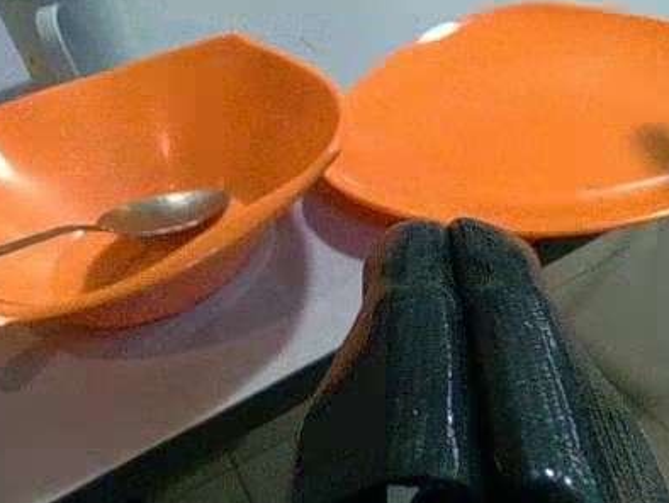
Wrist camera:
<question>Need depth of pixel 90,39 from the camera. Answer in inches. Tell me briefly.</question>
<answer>From the viewpoint of this photo, pixel 90,39 is 17.4 inches away.</answer>
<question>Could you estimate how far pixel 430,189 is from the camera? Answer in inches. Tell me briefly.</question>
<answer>Seen from the camera, pixel 430,189 lies at a depth of 12.0 inches.</answer>
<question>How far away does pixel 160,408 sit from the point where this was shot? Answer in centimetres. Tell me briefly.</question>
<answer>In this image, the depth of pixel 160,408 is roughly 23.8 centimetres.</answer>
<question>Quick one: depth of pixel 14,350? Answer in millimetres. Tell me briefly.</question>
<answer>Seen from the camera, pixel 14,350 lies at a depth of 274 millimetres.</answer>
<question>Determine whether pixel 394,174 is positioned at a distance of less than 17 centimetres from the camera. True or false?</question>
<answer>false</answer>
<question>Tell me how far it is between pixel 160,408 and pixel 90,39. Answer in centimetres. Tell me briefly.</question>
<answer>The vector from pixel 160,408 to pixel 90,39 has a length of 29.0 centimetres.</answer>
